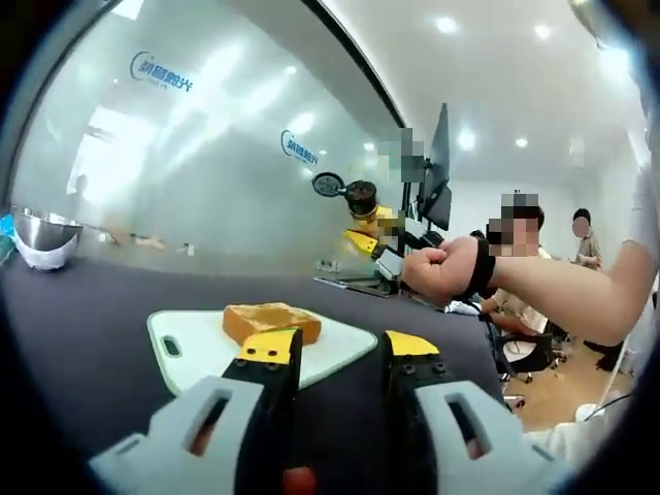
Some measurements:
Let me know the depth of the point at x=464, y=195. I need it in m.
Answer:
The point at x=464, y=195 sits about 2.987 meters away.
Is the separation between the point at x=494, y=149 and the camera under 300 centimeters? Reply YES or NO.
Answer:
YES
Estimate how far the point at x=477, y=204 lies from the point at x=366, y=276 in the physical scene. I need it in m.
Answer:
It's about 2.458 meters.
